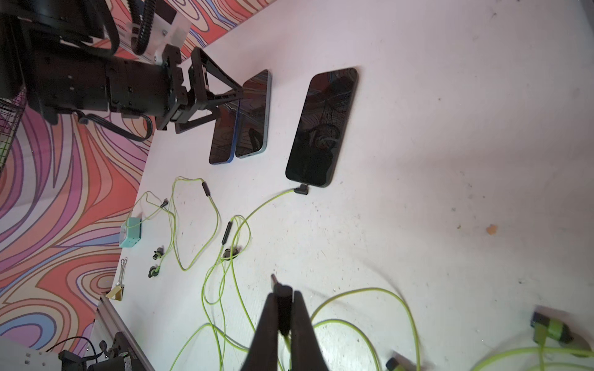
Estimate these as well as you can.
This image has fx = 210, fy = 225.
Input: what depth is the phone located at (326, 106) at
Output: The phone located at (326, 106) lies at roughly 28.3 centimetres from the camera.
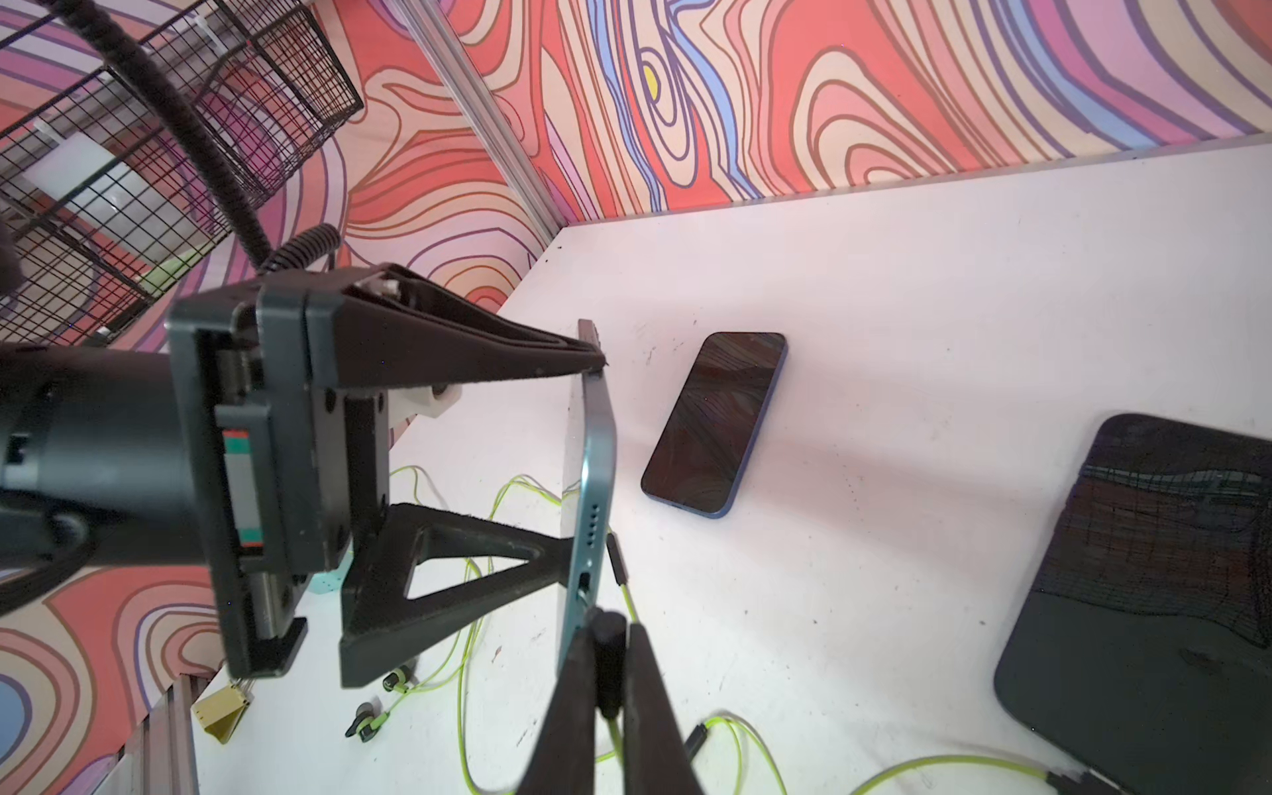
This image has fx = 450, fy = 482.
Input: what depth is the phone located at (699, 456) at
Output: The phone located at (699, 456) lies at roughly 32.5 centimetres from the camera.
